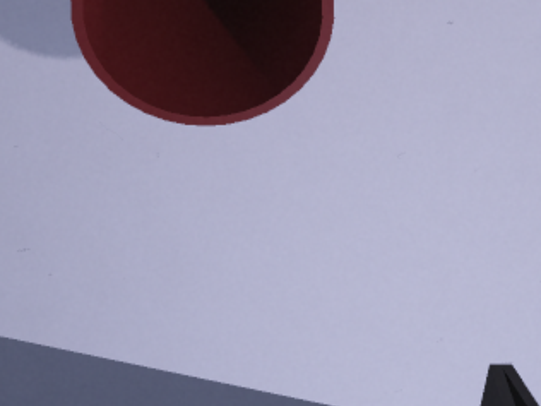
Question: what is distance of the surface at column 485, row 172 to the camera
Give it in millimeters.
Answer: about 366 mm

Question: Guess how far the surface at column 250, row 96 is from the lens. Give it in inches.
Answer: about 9.1 in

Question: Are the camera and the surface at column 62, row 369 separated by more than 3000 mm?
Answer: no

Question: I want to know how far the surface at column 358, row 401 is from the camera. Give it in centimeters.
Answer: about 46.6 cm

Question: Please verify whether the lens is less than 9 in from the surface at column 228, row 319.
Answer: no

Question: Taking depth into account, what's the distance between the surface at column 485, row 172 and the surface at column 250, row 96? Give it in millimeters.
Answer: about 166 mm

